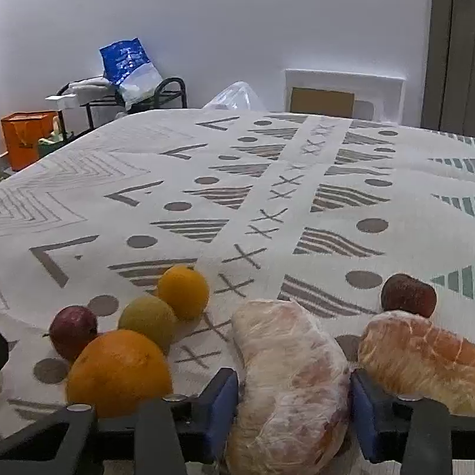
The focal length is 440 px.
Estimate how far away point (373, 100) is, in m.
1.542
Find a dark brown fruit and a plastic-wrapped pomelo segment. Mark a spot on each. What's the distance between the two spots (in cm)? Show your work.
Dark brown fruit: pixel (408, 295), depth ≈ 19.3 cm
Plastic-wrapped pomelo segment: pixel (289, 398), depth ≈ 12.7 cm
Gap in the image plane ≈ 5.9 cm
Depth gap = 19.3 − 12.7 = 6.6 cm
Distance = √(gap in the image plane² + depth gap²) = √(5.9² + 6.6²) = 8.9 cm
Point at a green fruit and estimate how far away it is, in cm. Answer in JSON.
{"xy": [149, 319], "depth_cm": 17.7}
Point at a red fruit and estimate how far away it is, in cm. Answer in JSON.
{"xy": [74, 330], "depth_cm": 17.3}
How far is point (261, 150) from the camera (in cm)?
36.9
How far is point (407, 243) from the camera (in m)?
0.245
